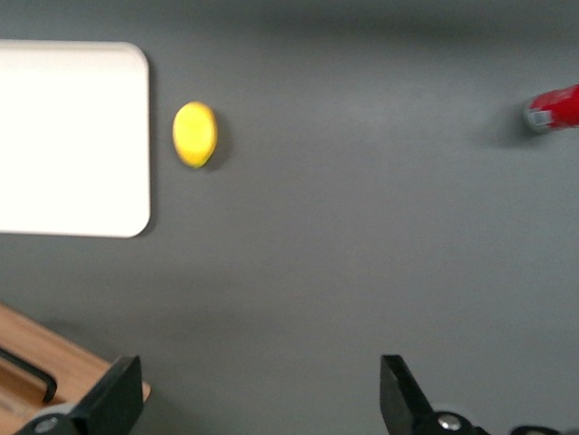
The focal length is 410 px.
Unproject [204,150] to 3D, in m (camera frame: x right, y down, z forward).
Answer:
(-0.116, -0.091, 0.549)

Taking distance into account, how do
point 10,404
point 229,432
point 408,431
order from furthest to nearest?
point 229,432
point 10,404
point 408,431

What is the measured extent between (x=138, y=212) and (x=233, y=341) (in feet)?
0.79

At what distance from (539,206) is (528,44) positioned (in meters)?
0.23

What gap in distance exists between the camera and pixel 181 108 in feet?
1.90

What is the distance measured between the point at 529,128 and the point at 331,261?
337 millimetres

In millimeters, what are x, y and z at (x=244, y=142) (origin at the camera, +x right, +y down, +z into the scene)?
(-65, -108, 583)

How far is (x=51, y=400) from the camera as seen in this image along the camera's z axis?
504mm

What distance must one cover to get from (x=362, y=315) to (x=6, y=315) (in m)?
0.54

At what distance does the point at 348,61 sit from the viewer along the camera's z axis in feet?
1.87

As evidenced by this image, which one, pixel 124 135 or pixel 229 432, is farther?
pixel 229 432

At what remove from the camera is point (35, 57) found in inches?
22.52

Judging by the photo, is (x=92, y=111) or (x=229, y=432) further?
(x=229, y=432)

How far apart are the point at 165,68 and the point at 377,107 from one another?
304mm

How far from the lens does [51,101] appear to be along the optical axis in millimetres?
579

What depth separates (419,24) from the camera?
562 millimetres

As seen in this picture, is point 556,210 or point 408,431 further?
point 556,210

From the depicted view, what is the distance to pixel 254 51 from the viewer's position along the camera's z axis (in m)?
0.57

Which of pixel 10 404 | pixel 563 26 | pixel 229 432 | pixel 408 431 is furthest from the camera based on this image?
pixel 229 432

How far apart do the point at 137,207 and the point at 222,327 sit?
22.1 centimetres

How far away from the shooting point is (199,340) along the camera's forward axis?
619 millimetres

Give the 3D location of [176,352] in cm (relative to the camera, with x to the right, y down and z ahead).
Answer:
(-17.5, 20.8, 62.2)

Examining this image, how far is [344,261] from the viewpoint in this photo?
0.60m
